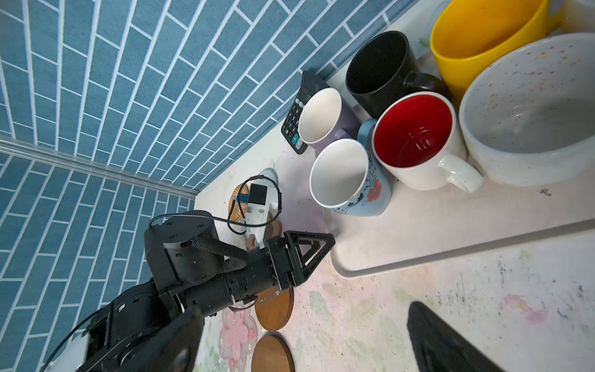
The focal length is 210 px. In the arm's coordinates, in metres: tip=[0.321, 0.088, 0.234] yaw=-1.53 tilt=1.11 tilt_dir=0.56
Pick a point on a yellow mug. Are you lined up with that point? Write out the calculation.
Yellow mug: at (480, 28)
Where the gripper would land if lowered vertically: (437, 302)
Gap right in the image: about 0.118 m
Gap up in the image: about 0.251 m
Image right, in the arm's axes = (cos(yaw), sin(yaw)) = (cos(-1.53), sin(-1.53)) = (0.041, -0.999)
Image up, in the arm's axes = (-sin(yaw), cos(yaw)) = (0.999, 0.041)
Move = gap right * image right + gap up * image up = 0.118 * (0.041, -0.999) + 0.251 * (0.999, 0.041) = (0.256, -0.108) m
Goal = tip + move = (0.321, 0.088) + (0.256, -0.108) = (0.577, -0.020) m
Length of the move = sqrt(0.256^2 + (-0.108)^2) = 0.278 m
Lined up (within 0.02 m)? 0.278 >= 0.02, so no
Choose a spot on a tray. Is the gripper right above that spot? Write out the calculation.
Tray: at (443, 223)
Where the gripper would land if lowered vertically: (437, 302)
Gap right in the image: about 0.027 m
Gap up in the image: about 0.080 m
Image right, in the arm's axes = (cos(yaw), sin(yaw)) = (cos(-1.53), sin(-1.53)) = (0.041, -0.999)
Image up, in the arm's axes = (-sin(yaw), cos(yaw)) = (0.999, 0.041)
Move = gap right * image right + gap up * image up = 0.027 * (0.041, -0.999) + 0.080 * (0.999, 0.041) = (0.081, -0.024) m
Goal = tip + move = (0.321, 0.088) + (0.081, -0.024) = (0.402, 0.064) m
Length of the move = sqrt(0.081^2 + (-0.024)^2) = 0.084 m
Lined up (within 0.02 m)? 0.084 >= 0.02, so no
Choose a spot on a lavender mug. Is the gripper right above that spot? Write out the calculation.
Lavender mug: at (337, 121)
Where the gripper would land if lowered vertically: (437, 302)
Gap right in the image: about -0.051 m
Gap up in the image: about 0.220 m
Image right, in the arm's axes = (cos(yaw), sin(yaw)) = (cos(-1.53), sin(-1.53)) = (0.041, -0.999)
Image up, in the arm's axes = (-sin(yaw), cos(yaw)) = (0.999, 0.041)
Move = gap right * image right + gap up * image up = -0.051 * (0.041, -0.999) + 0.220 * (0.999, 0.041) = (0.218, 0.060) m
Goal = tip + move = (0.321, 0.088) + (0.218, 0.060) = (0.539, 0.148) m
Length of the move = sqrt(0.218^2 + 0.060^2) = 0.226 m
Lined up (within 0.02 m)? 0.226 >= 0.02, so no
